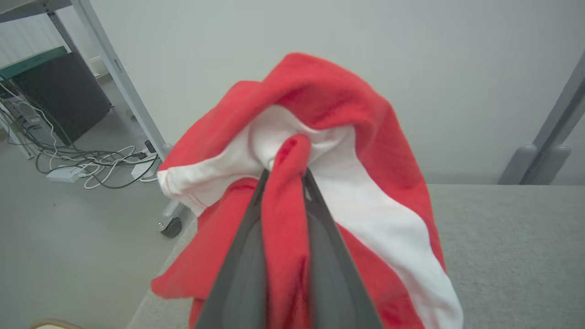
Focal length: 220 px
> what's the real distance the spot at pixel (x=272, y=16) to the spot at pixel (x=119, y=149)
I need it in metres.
1.212 metres
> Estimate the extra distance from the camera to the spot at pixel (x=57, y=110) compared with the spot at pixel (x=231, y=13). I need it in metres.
0.799 metres
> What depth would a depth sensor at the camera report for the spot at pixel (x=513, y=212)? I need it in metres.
0.239 metres
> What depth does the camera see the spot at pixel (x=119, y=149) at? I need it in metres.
1.183 metres
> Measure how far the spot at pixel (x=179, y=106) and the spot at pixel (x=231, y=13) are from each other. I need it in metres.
0.291 metres
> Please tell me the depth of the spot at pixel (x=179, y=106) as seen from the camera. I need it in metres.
0.594 metres
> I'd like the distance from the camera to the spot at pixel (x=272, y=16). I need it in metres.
0.411 metres
